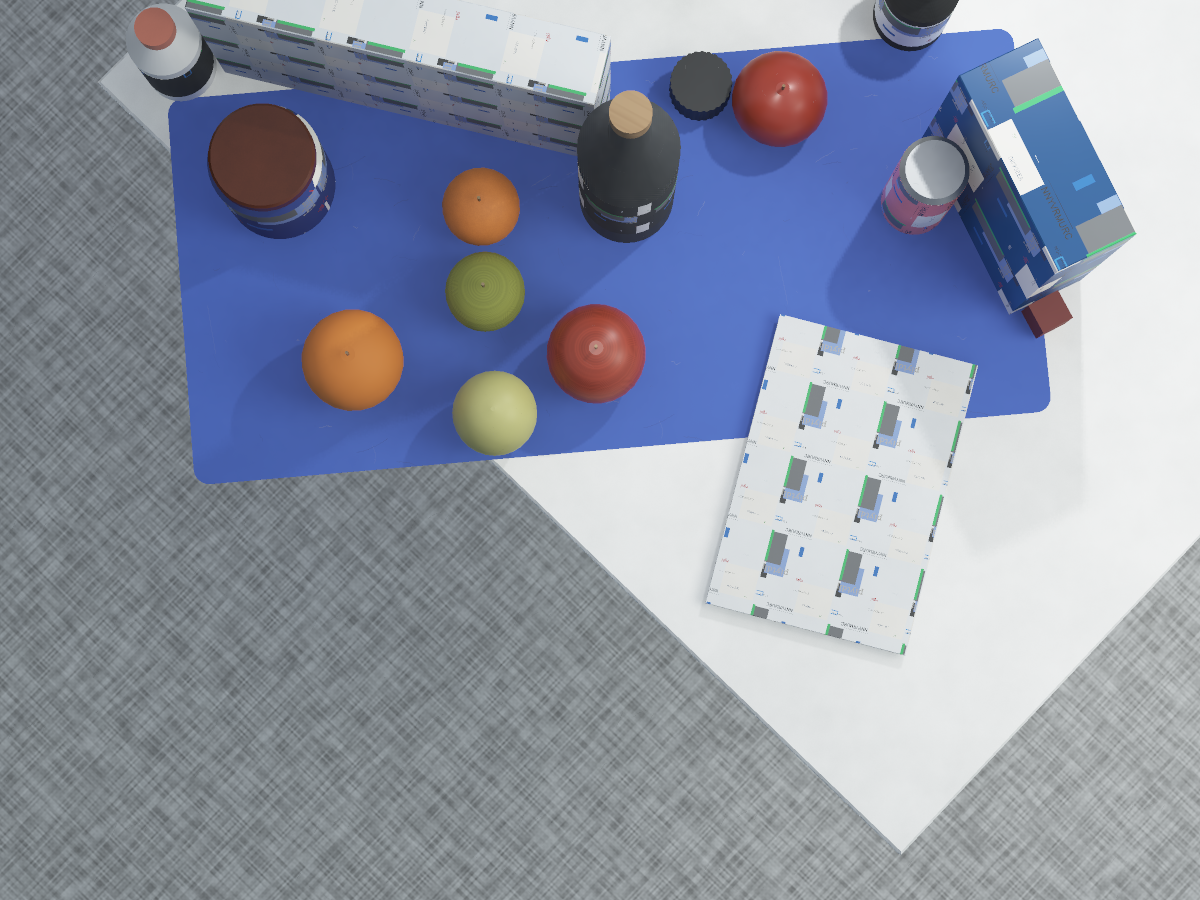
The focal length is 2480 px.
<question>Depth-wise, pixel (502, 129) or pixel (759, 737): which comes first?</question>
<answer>Should be pixel (502, 129).</answer>
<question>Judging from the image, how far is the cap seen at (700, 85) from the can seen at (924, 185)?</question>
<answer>Estimated: 0.22 meters.</answer>
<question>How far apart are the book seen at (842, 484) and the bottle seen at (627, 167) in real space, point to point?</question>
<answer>Best guess: 0.35 meters.</answer>
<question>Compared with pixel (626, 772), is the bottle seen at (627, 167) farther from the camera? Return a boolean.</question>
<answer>false</answer>
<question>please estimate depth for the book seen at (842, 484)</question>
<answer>It's 1.96 meters away.</answer>
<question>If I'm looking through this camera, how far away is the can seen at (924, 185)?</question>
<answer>I'd estimate 1.86 meters.</answer>
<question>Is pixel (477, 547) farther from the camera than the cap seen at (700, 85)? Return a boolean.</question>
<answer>true</answer>
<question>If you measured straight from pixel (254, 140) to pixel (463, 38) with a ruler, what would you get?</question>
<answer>Just about 0.19 meters.</answer>
